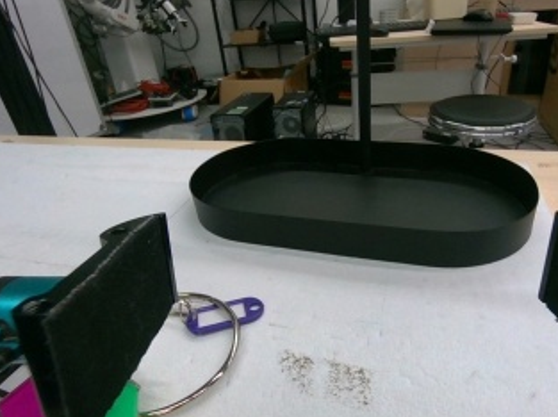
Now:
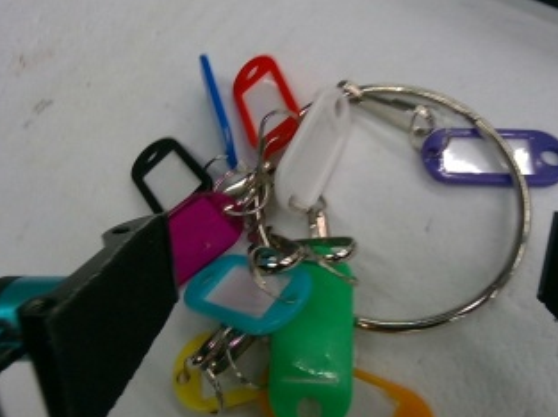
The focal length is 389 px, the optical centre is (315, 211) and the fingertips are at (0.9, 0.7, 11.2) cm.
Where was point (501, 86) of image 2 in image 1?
[229, 282]
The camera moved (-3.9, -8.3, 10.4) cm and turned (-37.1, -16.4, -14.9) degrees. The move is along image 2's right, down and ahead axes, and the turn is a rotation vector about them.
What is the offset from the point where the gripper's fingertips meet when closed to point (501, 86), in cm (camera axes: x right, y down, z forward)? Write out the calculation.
Same point in image 1: (229, 282)
Lens distortion: small
With the camera's turn undone = (229, 282) rotated by (37.1, 16.4, 14.9) degrees = (361, 5)
Shift in x = 361 - 501 = -140 px
Pixels from centre = 361 - 315 = 46 px
Depth = (focal length * move right - pixels from centre * move ahead) / shift = (389 * (-3.9) - 46 * 10.4) / (-140) = (-1517.1 - 478.4) / (-140) = -1995.5 / (-140) = 14.3 cm
Right of the camera = (x - centre x) * depth / focal length = (501 - 315) * 14.3 / 389 = 6.8 cm
Down from the camera = (y - centre y) * depth / focal length = (86 - 211) * 14.3 / 389 = -4.6 cm
Offset = (right, down, depth) - fingertips = (6.8, -4.6, 14.3) - (0.9, 0.7, 11.2) = (5.9, -5.3, 3.1) cm
Between the fingers? no
